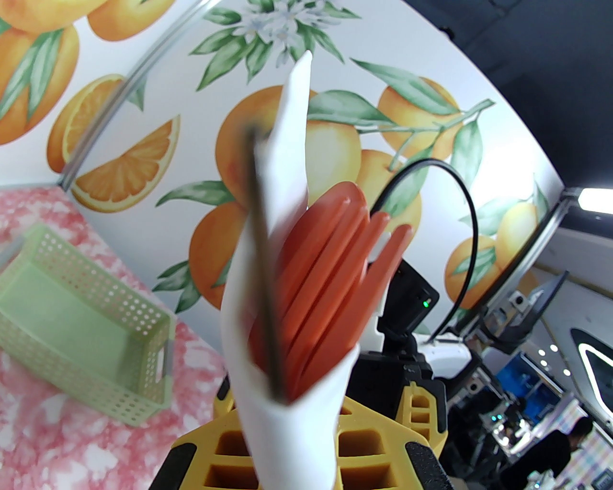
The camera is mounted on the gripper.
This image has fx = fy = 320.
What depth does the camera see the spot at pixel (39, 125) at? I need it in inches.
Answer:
The spot at pixel (39, 125) has a depth from the camera of 17.9 in.
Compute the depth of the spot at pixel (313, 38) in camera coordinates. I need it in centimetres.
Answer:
Measured from the camera, the spot at pixel (313, 38) is 61.6 cm away.
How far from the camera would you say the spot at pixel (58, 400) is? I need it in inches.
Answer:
The spot at pixel (58, 400) lies at roughly 10.9 in from the camera.
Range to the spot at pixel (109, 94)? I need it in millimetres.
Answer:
Along the camera's viewing axis, the spot at pixel (109, 94) is 601 mm out.
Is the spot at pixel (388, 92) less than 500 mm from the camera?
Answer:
no
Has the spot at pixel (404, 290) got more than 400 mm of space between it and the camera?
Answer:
no
